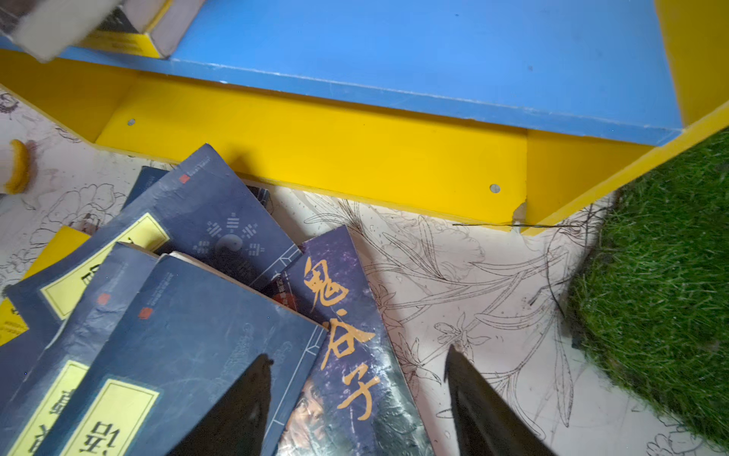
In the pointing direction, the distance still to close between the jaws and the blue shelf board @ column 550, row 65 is 0.095 metres.
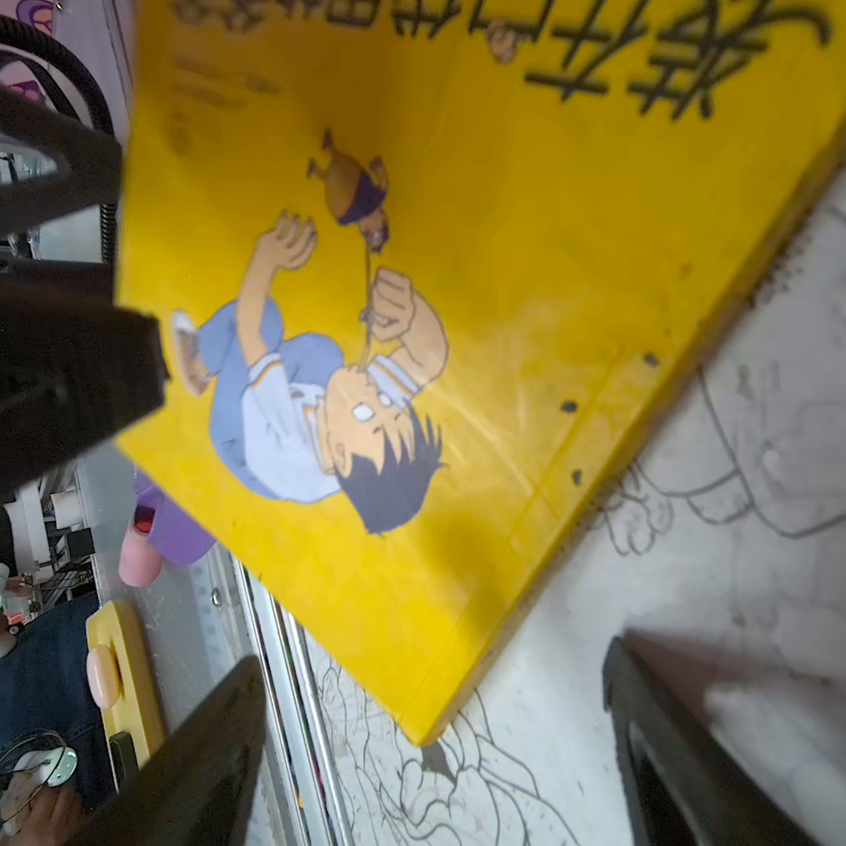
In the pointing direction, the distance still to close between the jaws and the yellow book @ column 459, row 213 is 0.029 metres.
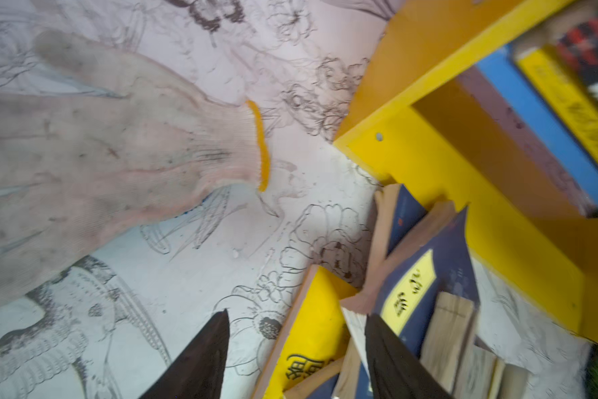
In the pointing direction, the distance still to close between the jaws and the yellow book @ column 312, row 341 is 0.054 metres.
